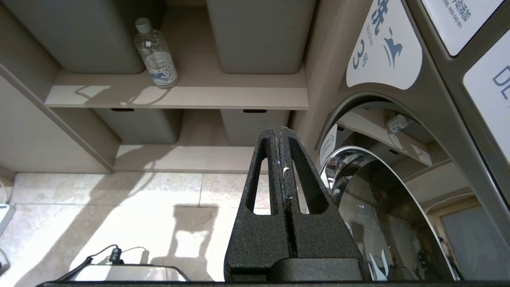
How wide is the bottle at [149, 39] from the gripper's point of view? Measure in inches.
2.7 in
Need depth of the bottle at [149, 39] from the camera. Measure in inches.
23.7 in
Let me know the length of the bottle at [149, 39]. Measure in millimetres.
189 mm
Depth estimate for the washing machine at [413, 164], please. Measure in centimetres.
24.3 cm
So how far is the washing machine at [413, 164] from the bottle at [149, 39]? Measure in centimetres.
60.2 cm
